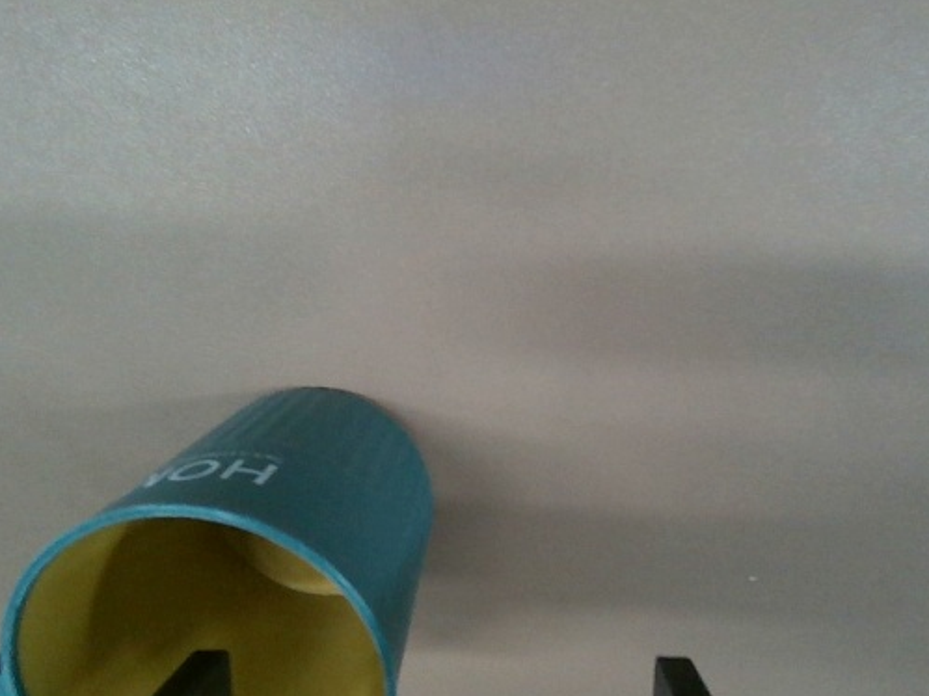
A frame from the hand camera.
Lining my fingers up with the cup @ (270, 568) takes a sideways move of 0.07 meters to the left.
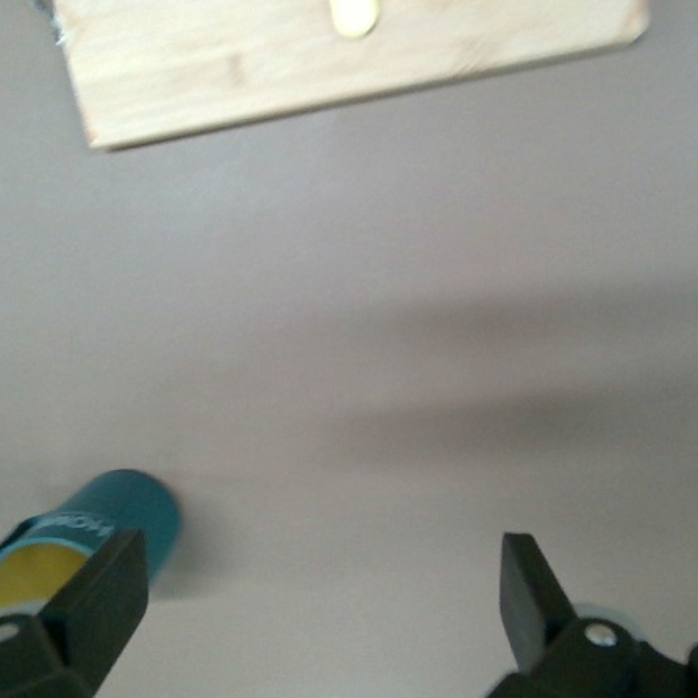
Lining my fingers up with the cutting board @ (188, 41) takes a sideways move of 0.09 meters to the left.
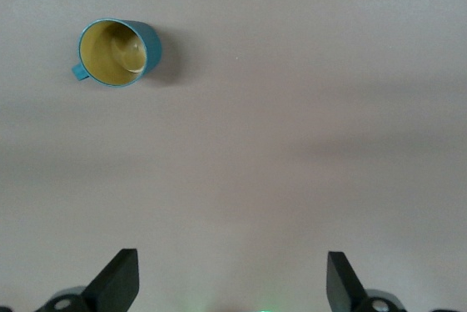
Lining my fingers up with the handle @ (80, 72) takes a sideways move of 0.21 meters to the left.
